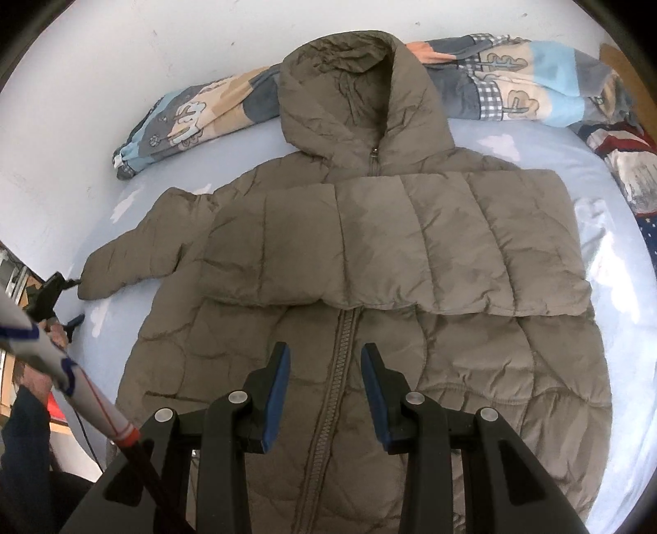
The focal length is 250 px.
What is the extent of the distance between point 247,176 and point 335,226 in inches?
8.69

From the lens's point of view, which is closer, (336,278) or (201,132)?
(336,278)

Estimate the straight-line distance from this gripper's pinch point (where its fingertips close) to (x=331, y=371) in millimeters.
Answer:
62

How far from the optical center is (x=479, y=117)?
0.36 meters

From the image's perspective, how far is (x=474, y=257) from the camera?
182mm

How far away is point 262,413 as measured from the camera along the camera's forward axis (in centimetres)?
7.2

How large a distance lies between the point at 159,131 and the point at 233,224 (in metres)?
0.70

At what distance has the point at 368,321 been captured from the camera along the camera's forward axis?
0.638ft

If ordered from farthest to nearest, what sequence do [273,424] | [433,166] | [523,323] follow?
[433,166] → [523,323] → [273,424]

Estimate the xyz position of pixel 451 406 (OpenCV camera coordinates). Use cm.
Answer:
(8.8, 8.5, 14.4)

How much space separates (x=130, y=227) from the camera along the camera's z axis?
0.47 meters

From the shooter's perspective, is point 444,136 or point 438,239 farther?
point 444,136

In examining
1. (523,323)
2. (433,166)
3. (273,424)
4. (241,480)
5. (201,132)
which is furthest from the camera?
(201,132)

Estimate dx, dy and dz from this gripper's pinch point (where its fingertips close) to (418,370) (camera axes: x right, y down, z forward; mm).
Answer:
(67, 26, 37)

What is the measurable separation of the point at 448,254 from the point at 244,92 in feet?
2.03

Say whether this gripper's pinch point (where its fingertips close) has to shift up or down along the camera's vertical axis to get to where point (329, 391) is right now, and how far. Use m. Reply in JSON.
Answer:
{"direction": "down", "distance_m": 0.043}

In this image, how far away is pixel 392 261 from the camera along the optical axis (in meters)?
0.19

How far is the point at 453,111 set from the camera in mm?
372

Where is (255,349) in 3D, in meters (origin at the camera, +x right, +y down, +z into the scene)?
(-0.059, 0.056, 0.204)

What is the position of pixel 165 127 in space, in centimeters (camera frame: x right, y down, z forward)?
(-50.2, -49.3, 56.6)

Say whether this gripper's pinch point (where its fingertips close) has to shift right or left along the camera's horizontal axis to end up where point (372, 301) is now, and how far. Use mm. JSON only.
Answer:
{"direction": "right", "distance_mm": 36}

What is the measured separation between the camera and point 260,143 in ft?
1.59

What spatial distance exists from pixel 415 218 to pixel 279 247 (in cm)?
12.5

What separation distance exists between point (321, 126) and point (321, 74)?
151 mm

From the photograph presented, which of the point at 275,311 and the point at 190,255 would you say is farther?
the point at 190,255

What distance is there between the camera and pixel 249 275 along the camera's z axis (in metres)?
0.22

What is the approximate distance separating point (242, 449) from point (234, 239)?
0.19 meters
